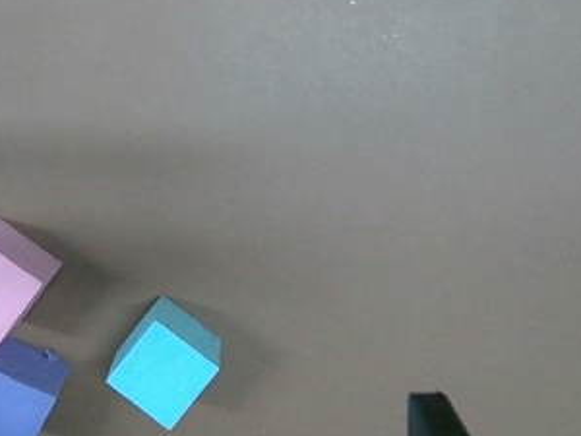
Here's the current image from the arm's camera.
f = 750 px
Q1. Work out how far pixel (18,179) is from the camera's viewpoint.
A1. approximately 0.566 meters

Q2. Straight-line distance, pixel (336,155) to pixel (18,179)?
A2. approximately 0.246 meters

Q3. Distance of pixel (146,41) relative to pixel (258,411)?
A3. approximately 0.304 meters

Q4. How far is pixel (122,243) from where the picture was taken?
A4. approximately 0.582 meters

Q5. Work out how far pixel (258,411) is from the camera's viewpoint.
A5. approximately 0.616 meters

